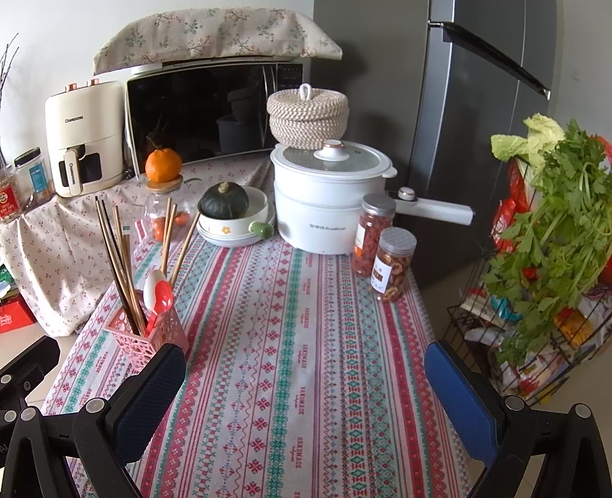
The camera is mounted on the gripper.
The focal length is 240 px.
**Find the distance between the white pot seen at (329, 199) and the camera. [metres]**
Roughly 0.473 metres

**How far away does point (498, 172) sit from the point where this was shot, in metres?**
Roughly 0.837 metres

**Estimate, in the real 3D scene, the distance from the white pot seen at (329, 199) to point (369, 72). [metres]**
Roughly 0.495 metres

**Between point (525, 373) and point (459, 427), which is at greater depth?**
Point (525, 373)

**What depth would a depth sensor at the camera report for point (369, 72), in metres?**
Roughly 0.666 metres

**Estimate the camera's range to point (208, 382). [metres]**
Roughly 0.334 metres

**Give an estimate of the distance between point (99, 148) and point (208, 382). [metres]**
Roughly 0.636 metres

